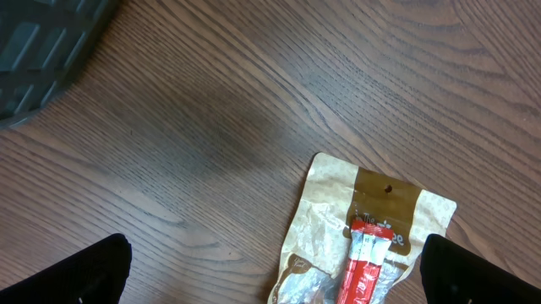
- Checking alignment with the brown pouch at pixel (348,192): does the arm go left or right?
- right
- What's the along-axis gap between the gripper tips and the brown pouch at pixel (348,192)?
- around 138 mm
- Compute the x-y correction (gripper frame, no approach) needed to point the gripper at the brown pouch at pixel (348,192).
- 71 mm to the right, then 70 mm down
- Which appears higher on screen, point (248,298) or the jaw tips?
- the jaw tips
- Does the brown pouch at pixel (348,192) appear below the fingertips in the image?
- no
